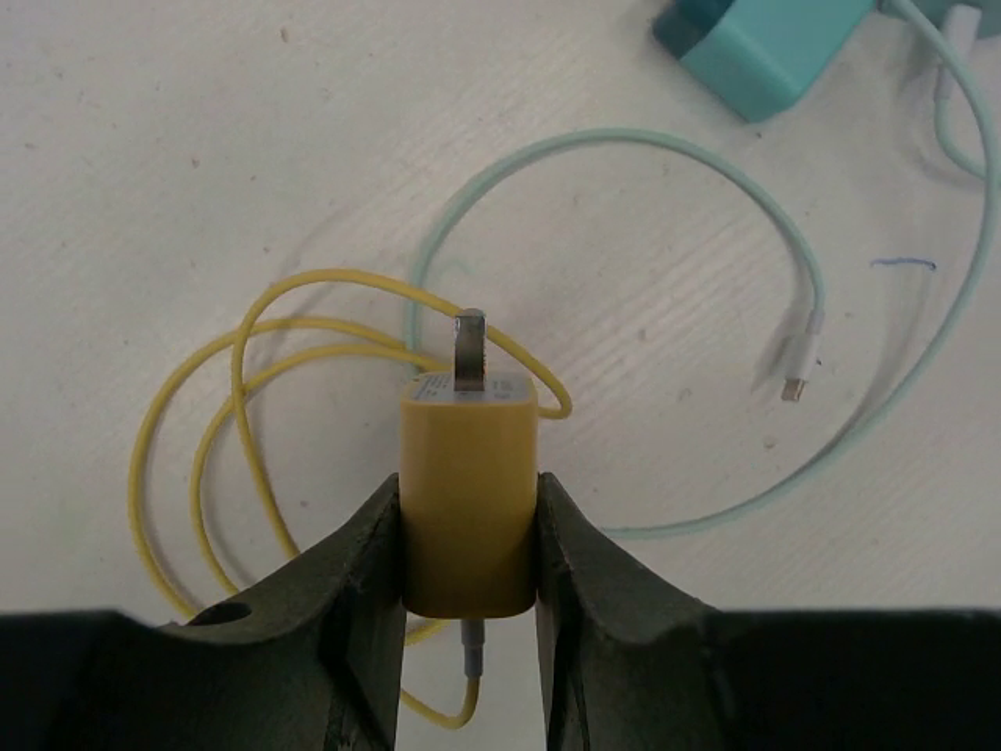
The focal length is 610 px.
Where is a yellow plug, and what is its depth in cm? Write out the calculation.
Pixel: (466, 421)
Edge pixels: (468, 310), (468, 618)
Size in pixels = 618 − 310 = 308 px
Physical size ≈ 6.0 cm
Depth = focal length × physical size ÷ size in pixels = 610 × 6.0 ÷ 308 = 11.9 cm
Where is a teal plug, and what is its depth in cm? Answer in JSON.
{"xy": [759, 53], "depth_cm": 16.1}
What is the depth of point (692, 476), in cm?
20.5
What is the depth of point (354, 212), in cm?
18.0
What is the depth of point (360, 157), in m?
0.178
